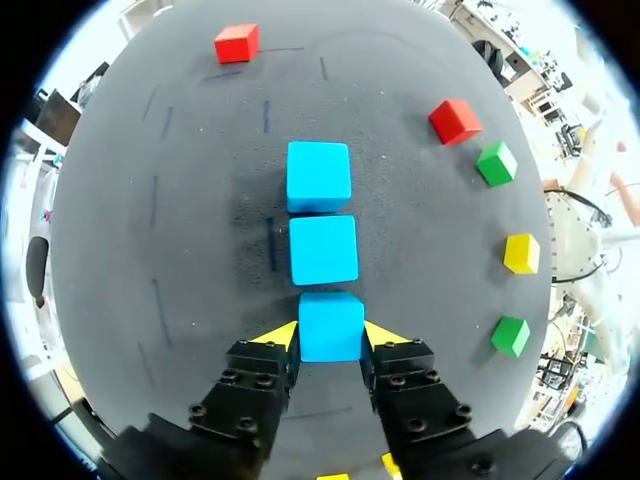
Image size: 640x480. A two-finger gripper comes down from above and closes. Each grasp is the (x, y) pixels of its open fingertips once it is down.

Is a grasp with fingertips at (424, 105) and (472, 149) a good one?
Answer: Yes

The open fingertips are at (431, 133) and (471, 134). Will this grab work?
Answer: Yes

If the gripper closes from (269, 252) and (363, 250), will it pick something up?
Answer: Yes

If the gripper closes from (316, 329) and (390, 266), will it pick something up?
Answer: No

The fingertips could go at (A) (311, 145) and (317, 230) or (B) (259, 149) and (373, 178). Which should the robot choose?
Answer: B

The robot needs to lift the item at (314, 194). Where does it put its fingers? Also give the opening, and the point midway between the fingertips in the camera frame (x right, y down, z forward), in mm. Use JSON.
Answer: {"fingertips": [[267, 185], [357, 186]], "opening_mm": 53, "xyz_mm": [-9, -34, 117]}

